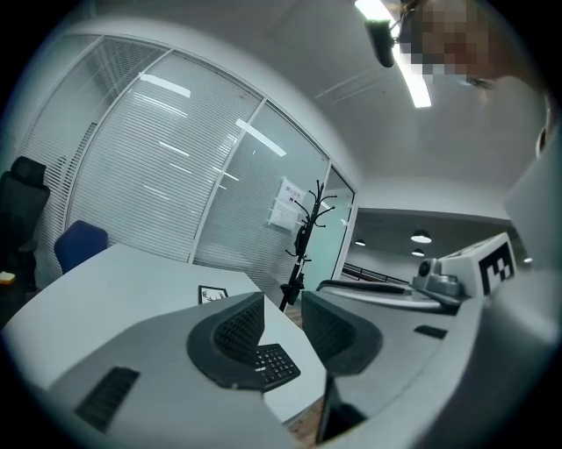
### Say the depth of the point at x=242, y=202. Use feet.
3.4 feet

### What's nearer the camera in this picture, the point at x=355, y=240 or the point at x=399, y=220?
The point at x=399, y=220

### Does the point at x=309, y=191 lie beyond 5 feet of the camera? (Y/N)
N

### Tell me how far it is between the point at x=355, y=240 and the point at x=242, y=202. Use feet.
20.0 feet

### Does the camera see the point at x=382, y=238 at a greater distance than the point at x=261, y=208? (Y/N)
Y

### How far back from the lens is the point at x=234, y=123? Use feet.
2.9 feet

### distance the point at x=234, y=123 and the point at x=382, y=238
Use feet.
20.8 feet

